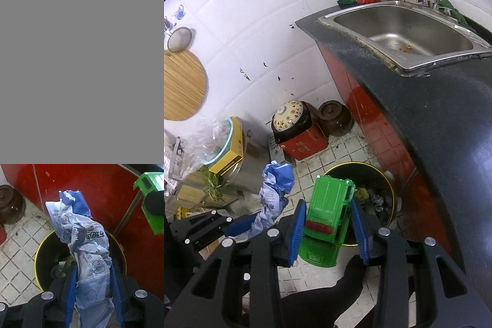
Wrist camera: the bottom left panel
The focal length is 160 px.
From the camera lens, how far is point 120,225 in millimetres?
459

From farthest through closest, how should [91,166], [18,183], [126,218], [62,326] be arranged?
[18,183] → [126,218] → [91,166] → [62,326]

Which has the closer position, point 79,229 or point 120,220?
point 79,229

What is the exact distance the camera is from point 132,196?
1.085 feet

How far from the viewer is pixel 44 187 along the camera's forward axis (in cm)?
60.7

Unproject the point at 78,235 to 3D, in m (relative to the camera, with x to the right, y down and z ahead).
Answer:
(-0.003, -0.007, 0.113)

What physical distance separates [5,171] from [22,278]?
0.633 m

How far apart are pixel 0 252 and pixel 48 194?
528 millimetres

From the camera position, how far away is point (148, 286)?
27.64 inches

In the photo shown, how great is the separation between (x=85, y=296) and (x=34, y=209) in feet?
3.280

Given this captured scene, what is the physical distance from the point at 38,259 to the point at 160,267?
0.392m

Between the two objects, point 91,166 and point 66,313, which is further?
point 91,166

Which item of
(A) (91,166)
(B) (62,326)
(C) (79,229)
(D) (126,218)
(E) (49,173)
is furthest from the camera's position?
(E) (49,173)

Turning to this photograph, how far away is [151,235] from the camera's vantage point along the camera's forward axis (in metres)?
0.393

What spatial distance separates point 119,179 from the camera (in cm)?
31.5

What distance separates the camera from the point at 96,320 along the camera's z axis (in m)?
0.121

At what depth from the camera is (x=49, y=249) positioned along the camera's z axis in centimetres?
48.3

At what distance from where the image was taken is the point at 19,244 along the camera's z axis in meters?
0.928

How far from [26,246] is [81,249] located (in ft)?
2.894

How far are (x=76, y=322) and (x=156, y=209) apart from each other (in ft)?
2.742

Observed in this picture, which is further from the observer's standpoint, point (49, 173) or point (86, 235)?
point (49, 173)

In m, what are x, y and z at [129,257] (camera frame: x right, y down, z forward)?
(0.183, 0.046, 0.590)

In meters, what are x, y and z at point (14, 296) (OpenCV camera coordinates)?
(-0.383, 0.298, 0.824)
